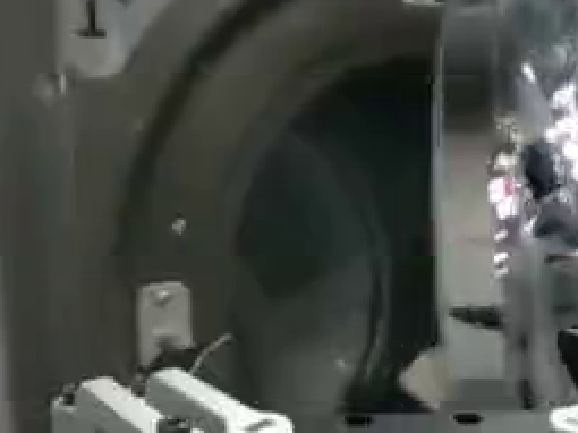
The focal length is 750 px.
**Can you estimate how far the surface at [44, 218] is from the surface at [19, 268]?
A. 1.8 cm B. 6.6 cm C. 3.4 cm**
C

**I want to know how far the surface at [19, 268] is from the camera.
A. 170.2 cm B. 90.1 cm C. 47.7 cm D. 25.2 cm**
C

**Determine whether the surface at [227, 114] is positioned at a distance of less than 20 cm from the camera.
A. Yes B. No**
B

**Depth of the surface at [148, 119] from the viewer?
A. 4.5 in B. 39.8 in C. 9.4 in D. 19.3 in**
D

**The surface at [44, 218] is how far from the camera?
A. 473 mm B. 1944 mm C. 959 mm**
A

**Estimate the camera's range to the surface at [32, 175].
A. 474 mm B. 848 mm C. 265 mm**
A

